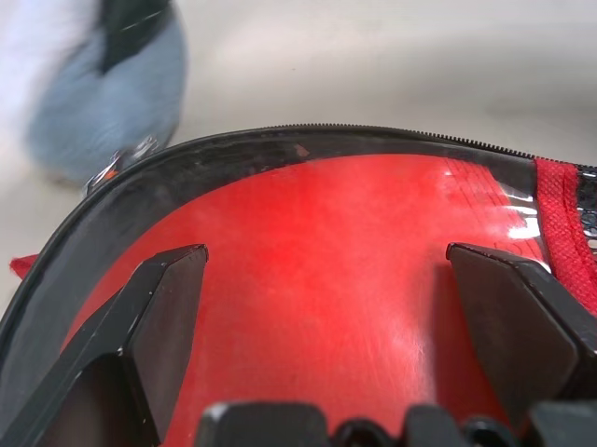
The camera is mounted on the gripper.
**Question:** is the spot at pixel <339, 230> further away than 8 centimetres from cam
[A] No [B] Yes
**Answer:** B

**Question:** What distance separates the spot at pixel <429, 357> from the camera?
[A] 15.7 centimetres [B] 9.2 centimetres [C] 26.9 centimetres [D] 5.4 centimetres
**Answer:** B

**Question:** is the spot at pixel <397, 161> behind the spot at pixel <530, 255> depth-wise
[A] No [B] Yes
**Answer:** B

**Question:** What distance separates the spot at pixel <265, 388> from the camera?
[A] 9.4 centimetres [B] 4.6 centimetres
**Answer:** A

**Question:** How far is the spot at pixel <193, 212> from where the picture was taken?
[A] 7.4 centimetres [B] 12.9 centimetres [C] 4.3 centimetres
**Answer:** B

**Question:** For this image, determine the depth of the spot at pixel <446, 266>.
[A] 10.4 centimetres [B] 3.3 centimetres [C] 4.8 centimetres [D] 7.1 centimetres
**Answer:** A

